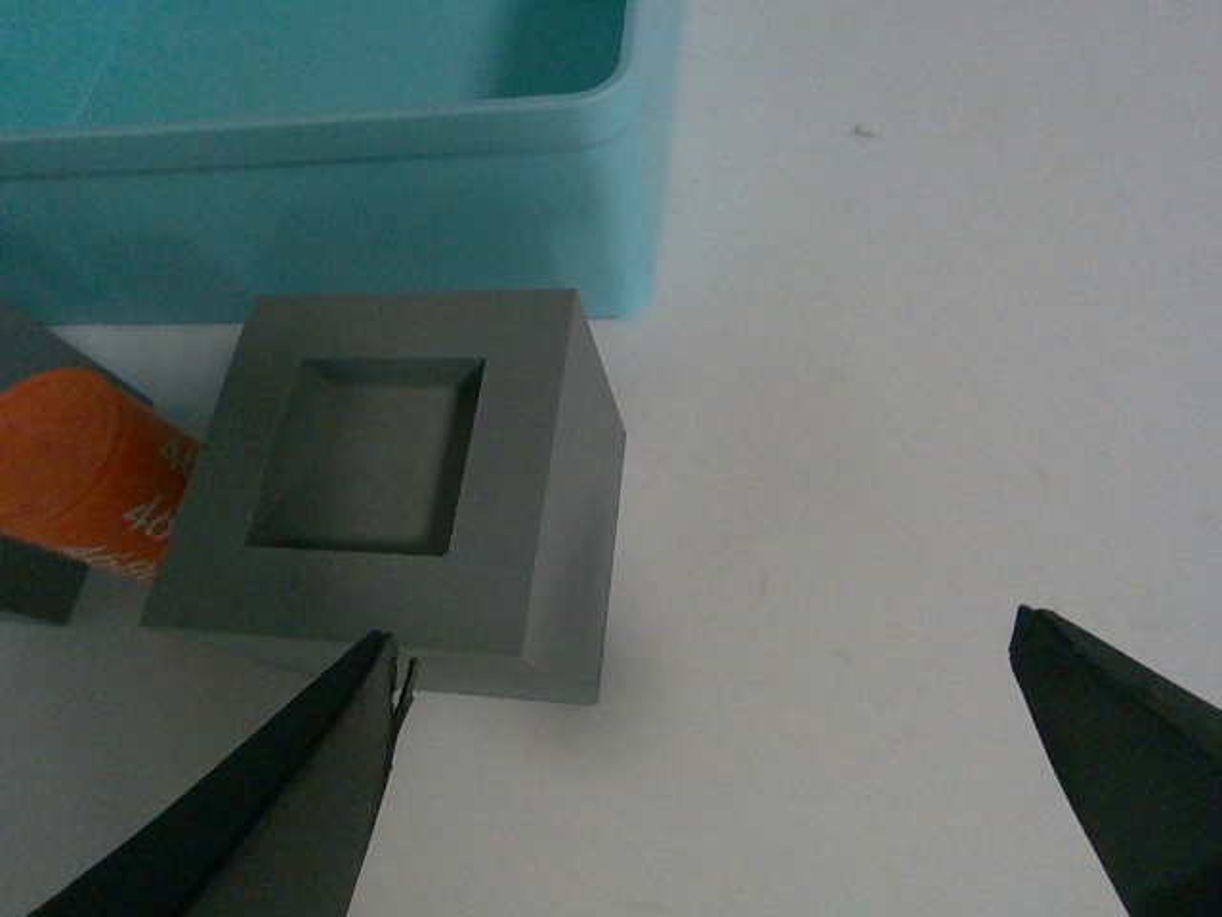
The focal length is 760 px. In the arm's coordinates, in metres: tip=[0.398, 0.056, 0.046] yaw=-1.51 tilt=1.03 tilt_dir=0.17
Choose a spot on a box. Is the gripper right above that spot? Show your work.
Box: at (205, 157)
Going straight down, the gripper lands at: (715, 764)
Error right in the picture ≈ -0.129 m
Error up in the picture ≈ 0.147 m
Picture right, in the arm's axes = (cos(yaw), sin(yaw)) = (cos(-1.51), sin(-1.51)) = (0.061, -0.998)
Picture up, in the arm's axes = (-sin(yaw), cos(yaw)) = (0.998, 0.061)
Move = error right · picture right + error up · picture up = -0.129 · (0.061, -0.998) + 0.147 · (0.998, 0.061) = (0.139, 0.138) m
New position = tip + move = (0.398, 0.056) + (0.139, 0.138) = (0.537, 0.194) m
Distance to move = √(0.139² + 0.138²) = 0.196 m
Lined up (within 0.02 m)? 0.196 ≥ 0.02, so no
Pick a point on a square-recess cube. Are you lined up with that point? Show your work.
Square-recess cube: at (409, 467)
Going straight down, the gripper lands at: (715, 764)
Error right in the picture ≈ -0.067 m
Error up in the picture ≈ 0.058 m
Picture right, in the arm's axes = (cos(yaw), sin(yaw)) = (cos(-1.51), sin(-1.51)) = (0.061, -0.998)
Picture up, in the arm's axes = (-sin(yaw), cos(yaw)) = (0.998, 0.061)
Move = error right · picture right + error up · picture up = -0.067 · (0.061, -0.998) + 0.058 · (0.998, 0.061) = (0.054, 0.070) m
New position = tip + move = (0.398, 0.056) + (0.054, 0.070) = (0.452, 0.126) m
Distance to move = √(0.054² + 0.070²) = 0.088 m
Lined up (within 0.02 m)? 0.088 ≥ 0.02, so no
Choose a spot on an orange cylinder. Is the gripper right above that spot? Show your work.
Orange cylinder: at (96, 469)
Going straight down, the gripper lands at: (715, 764)
Error right in the picture ≈ -0.151 m
Error up in the picture ≈ 0.061 m
Picture right, in the arm's axes = (cos(yaw), sin(yaw)) = (cos(-1.51), sin(-1.51)) = (0.061, -0.998)
Picture up, in the arm's axes = (-sin(yaw), cos(yaw)) = (0.998, 0.061)
Move = error right · picture right + error up · picture up = -0.151 · (0.061, -0.998) + 0.061 · (0.998, 0.061) = (0.052, 0.154) m
New position = tip + move = (0.398, 0.056) + (0.052, 0.154) = (0.450, 0.210) m
Distance to move = √(0.052² + 0.154²) = 0.163 m
Lined up (within 0.02 m)? 0.163 ≥ 0.02, so no
